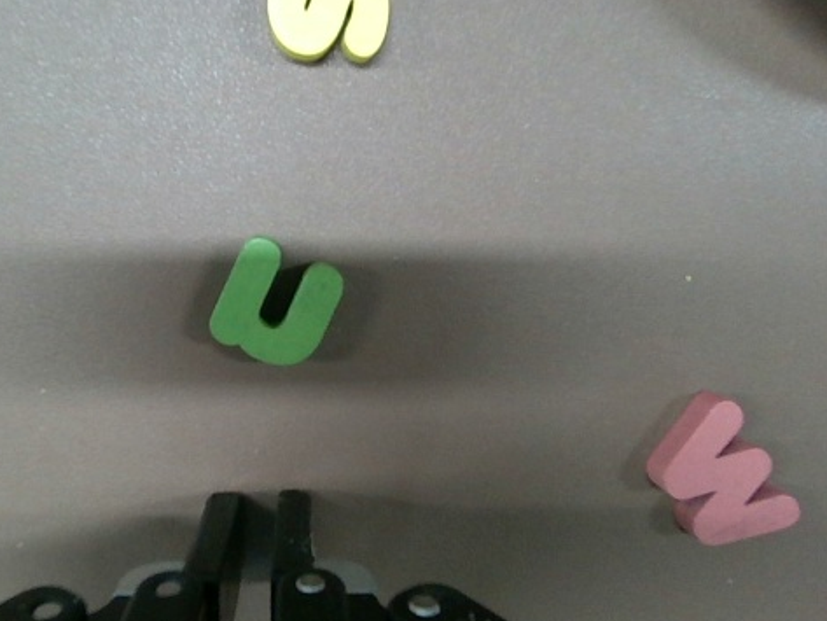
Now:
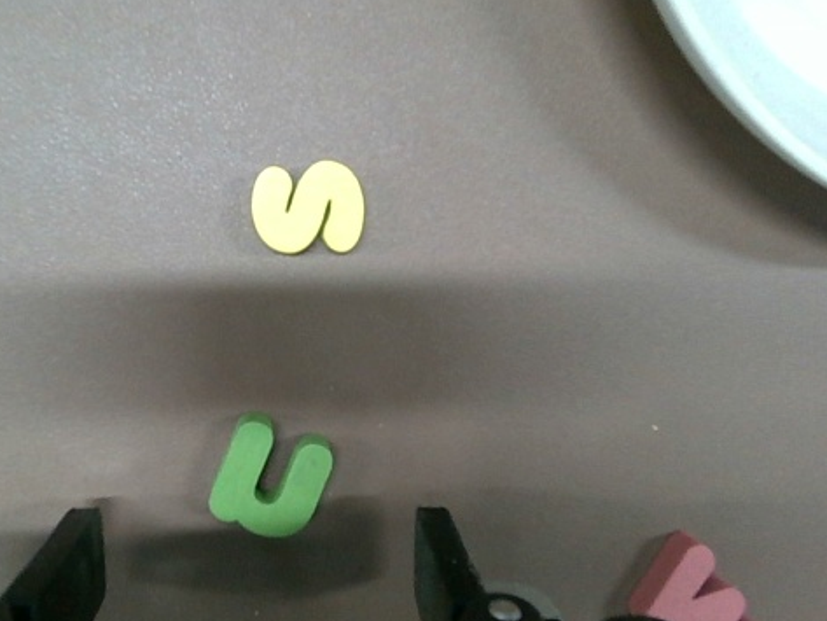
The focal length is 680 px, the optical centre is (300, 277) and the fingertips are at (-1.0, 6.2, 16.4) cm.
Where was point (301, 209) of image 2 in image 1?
[321, 7]
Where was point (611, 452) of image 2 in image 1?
[640, 302]
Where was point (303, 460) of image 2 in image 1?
[311, 285]
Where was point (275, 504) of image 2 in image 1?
[280, 329]
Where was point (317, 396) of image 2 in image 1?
[329, 221]
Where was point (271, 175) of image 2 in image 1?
out of view
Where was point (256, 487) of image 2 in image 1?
[260, 311]
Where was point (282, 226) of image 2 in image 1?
[299, 26]
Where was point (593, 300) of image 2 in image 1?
[631, 136]
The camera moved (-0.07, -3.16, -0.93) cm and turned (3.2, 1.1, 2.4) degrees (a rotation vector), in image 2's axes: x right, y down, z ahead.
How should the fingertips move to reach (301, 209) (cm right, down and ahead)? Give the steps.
Match in image 1: (321, 7)
Lens distortion: small
Corrected for the turn = (321, 7) rotated by (-3.2, -1.1, -2.4) degrees = (297, 50)
Disparity in y = 50 − 209 = -159 px
Pixels from centre = 50 − 277 = -227 px
Depth = (focal length × move down − pixels from centre × move ahead) ÷ disparity = (680 × (-3.16) − (-227) × (-0.93)) ÷ (-159) = (-2148.8 − 211.11) ÷ (-159) = -2359.91 ÷ (-159) = 14.8 cm
Right of the camera = (x − centre x) × depth ÷ focal length = (301 − 300) × 14.8 ÷ 680 = 0.0 cm
Down from the camera = (y − centre y) × depth ÷ focal length = (209 − 277) × 14.8 ÷ 680 = -1.5 cm
From the fingertips = (right, down, depth) − fingertips = (0.0, -1.5, 14.8) − (-1.0, 6.2, 16.4) = (1.0, -7.7, -1.6) cm
Between the fingers? no
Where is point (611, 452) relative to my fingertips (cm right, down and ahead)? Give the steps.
Match in image 1: (640, 302)
Lens distortion: small
Corrected for the turn = (640, 302) rotated by (-3.2, -1.1, -2.4) degrees = (626, 326)
Disparity in y = 326 − 452 = -126 px
Pixels from centre = 326 − 277 = 49 px
Depth = (focal length × move down − pixels from centre × move ahead) ÷ disparity = (680 × (-3.16) − 49 × (-0.93)) ÷ (-126) = (-2148.8 − (-45.57)) ÷ (-126) = -2103.23 ÷ (-126) = 16.7 cm
Right of the camera = (x − centre x) × depth ÷ focal length = (611 − 300) × 16.7 ÷ 680 = 7.6 cm
Down from the camera = (y − centre y) × depth ÷ focal length = (452 − 277) × 16.7 ÷ 680 = 4.3 cm
From the fingertips = (right, down, depth) − fingertips = (7.6, 4.3, 16.7) − (-1.0, 6.2, 16.4) = (8.6, -1.9, 0.3) cm
Between the fingers? no
